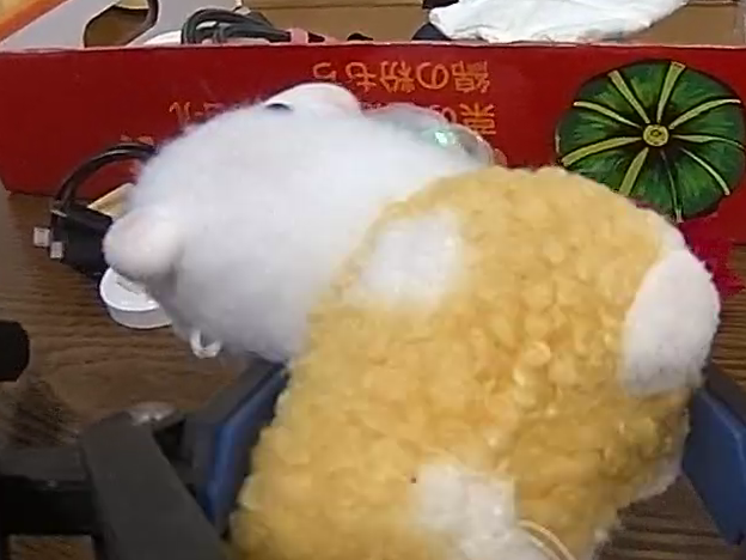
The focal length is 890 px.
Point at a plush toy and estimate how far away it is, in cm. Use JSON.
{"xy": [493, 341], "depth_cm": 10.6}
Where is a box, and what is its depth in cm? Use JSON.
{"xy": [672, 120], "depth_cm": 26.3}
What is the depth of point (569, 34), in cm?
30.8
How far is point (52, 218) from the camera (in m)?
0.296
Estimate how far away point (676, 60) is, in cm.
25.3
